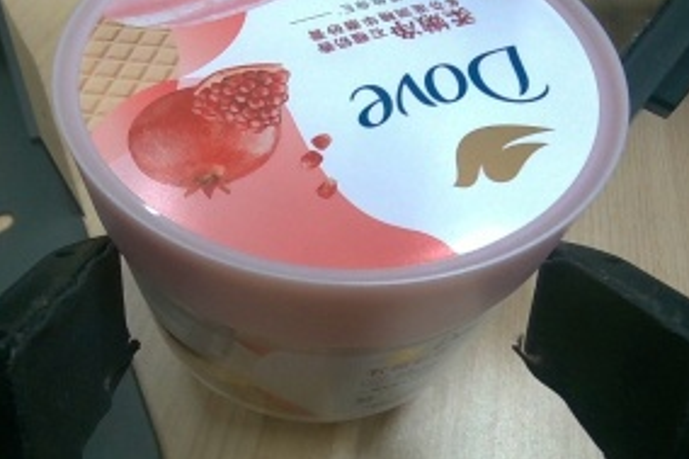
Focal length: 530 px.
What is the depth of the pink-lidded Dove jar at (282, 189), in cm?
6.9
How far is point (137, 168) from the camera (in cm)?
7.0
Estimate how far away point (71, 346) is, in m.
0.077
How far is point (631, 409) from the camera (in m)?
0.069
